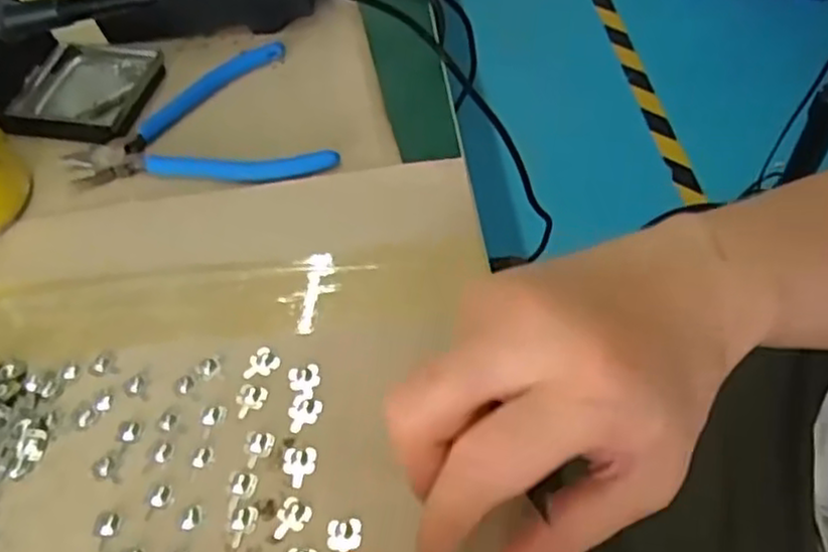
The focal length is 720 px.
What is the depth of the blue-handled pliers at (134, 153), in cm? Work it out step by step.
Opposite edges: (63, 164), (285, 51)
Actual size across the line of sight ≈ 14.6 cm
Size in the image = √((285 − 63)² + (164 − 51)²) = 249 px
Depth = focal length × actual size / size in the image = 720 × 14.6 / 249 = 42.2 cm
